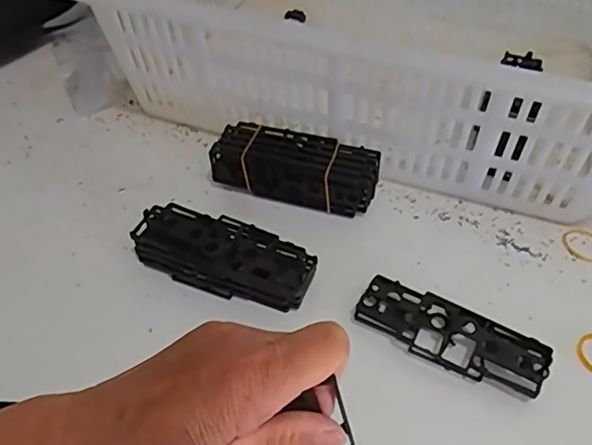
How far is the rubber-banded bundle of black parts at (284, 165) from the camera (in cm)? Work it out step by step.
Edge pixels: (209, 150), (375, 187)
Real size ≈ 13.8 cm
Apparent size = √((375 − 209)² + (187 − 150)²) = 170 px
Focal length ≈ 560 px
Distance from the camera = focal length × real size / apparent size = 560 × 13.8 / 170 = 45.5 cm
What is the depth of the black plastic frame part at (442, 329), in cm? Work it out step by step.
Edge pixels: (361, 295), (545, 379)
Real size ≈ 13.2 cm
Apparent size = √((545 − 361)² + (379 − 295)²) = 202 px
Distance from the camera = focal length × real size / apparent size = 560 × 13.2 / 202 = 36.6 cm
